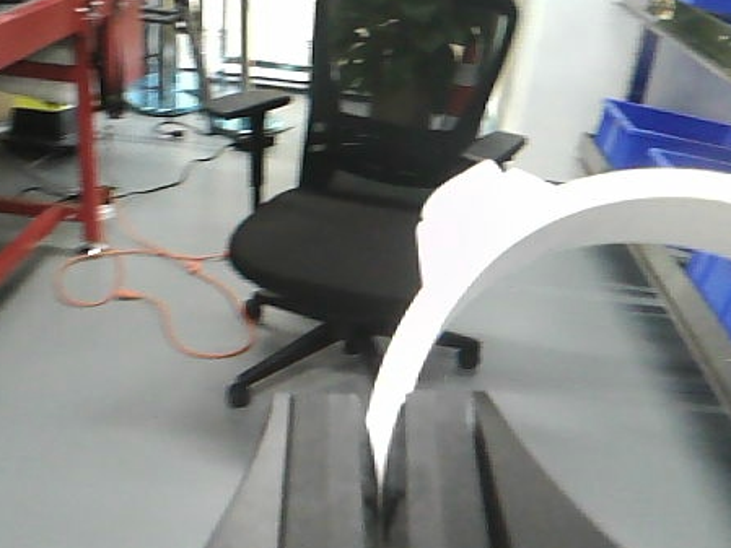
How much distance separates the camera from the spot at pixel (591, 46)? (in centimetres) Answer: 256 cm or so.
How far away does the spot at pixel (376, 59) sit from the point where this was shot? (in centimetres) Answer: 179 cm.
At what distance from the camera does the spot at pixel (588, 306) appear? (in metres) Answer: Its depth is about 2.31 m.
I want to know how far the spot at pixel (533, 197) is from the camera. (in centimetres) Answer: 20 cm or so.
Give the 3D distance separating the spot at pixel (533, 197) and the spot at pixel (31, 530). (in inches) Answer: About 59 in.
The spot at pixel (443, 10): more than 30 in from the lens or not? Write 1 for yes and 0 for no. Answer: 1
